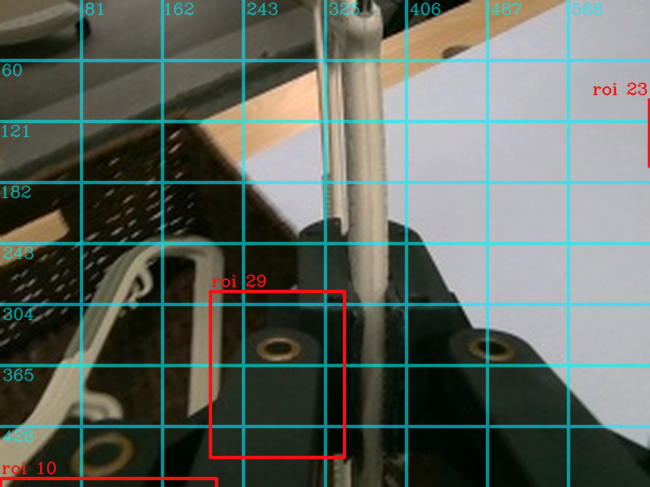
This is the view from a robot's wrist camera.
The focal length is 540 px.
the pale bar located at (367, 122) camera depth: 8.2 cm
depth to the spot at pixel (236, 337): 35.4 cm
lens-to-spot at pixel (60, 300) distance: 34.9 cm
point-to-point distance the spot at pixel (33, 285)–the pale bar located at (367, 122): 31.4 cm
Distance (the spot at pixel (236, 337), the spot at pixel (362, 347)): 27.9 cm
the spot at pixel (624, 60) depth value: 58.0 cm
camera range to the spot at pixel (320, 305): 8.1 cm
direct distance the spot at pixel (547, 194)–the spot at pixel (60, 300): 38.3 cm
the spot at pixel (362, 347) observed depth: 8.6 cm
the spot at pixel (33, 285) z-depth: 32.8 cm
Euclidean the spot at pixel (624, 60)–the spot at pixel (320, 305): 62.7 cm
